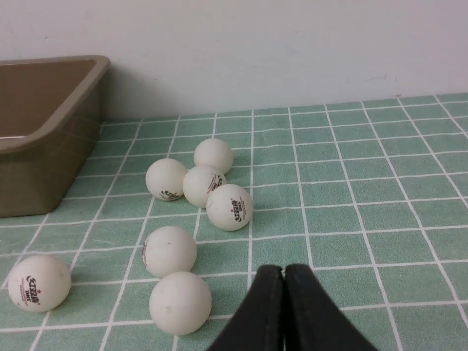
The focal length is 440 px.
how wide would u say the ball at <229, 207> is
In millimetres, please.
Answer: Around 39 millimetres, I'd say.
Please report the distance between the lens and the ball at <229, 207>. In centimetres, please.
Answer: Depth: 36.1 centimetres.
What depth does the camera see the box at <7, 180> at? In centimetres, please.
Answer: Roughly 38.8 centimetres from the viewpoint.
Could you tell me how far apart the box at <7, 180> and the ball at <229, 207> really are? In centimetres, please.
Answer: I get 19.9 centimetres.
